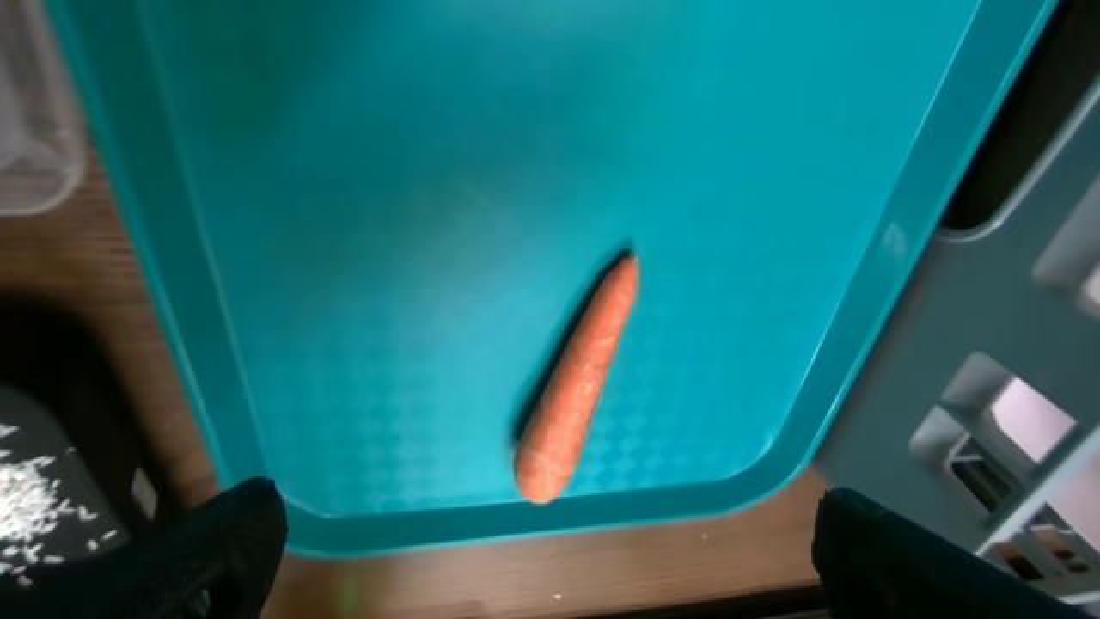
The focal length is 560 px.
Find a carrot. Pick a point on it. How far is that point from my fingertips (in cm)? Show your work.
Where the fingertips would meet: pixel (546, 509), depth ≈ 9.5 cm
Carrot: pixel (552, 446), depth ≈ 25.2 cm
Forward = object depth − fingertip depth = 25.2 − 9.5 = 15.7 cm
Right of the fingertips ≈ 0.1 cm
Down from the fingertips ≈ 2.7 cm
Distance = √(forward² + right² + down²) = √(15.7² + 0.1² + 2.7²) = 15.9 cm
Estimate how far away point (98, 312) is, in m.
0.21
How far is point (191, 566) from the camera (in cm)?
7.2
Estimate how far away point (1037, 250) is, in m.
0.21
